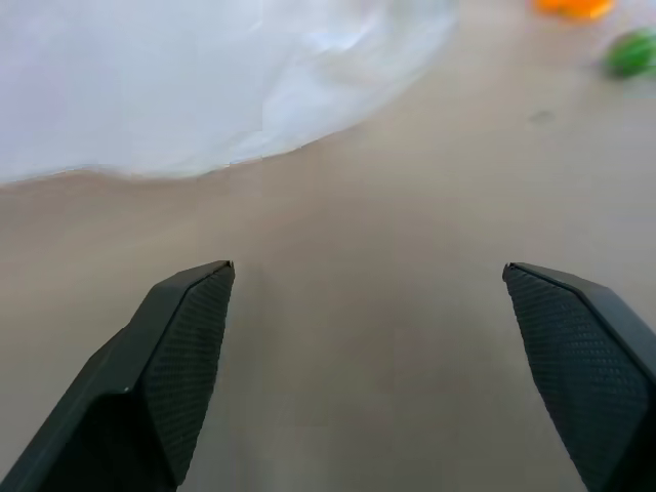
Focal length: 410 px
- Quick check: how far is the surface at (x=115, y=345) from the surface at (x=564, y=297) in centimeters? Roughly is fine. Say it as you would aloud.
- Eight centimetres
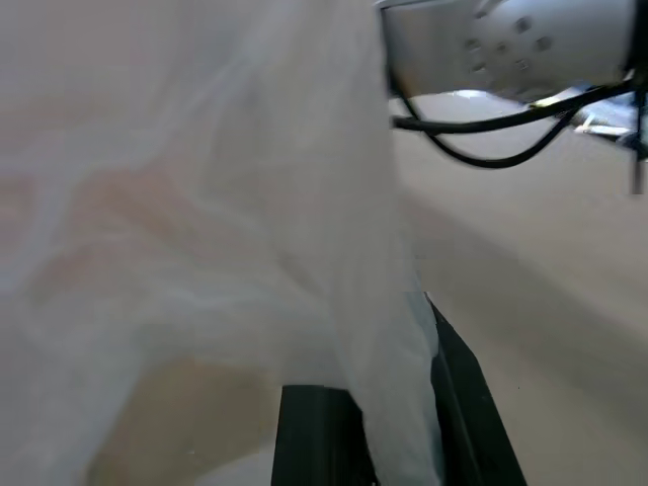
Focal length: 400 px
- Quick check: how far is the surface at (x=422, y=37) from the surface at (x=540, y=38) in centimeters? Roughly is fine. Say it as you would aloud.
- Six centimetres
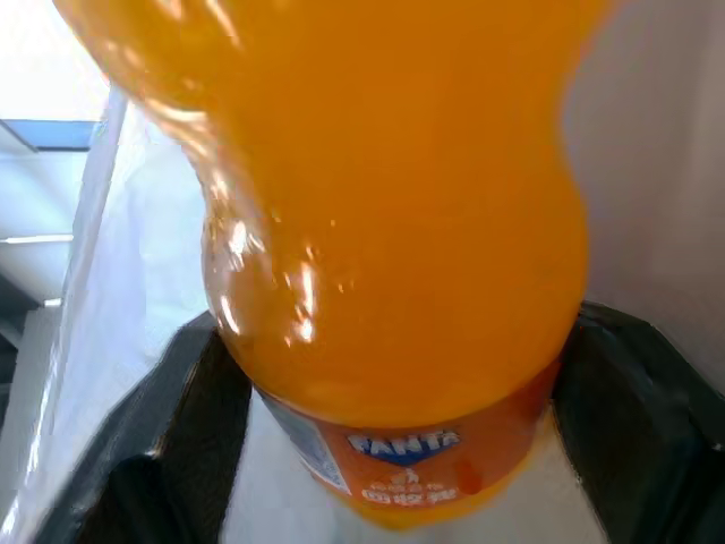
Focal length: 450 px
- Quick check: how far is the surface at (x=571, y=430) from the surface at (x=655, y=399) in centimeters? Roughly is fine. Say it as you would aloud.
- Two centimetres
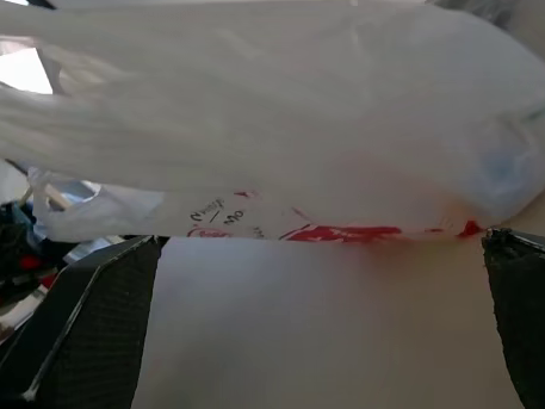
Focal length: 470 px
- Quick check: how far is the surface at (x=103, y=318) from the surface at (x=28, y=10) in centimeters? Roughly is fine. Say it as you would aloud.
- Fourteen centimetres
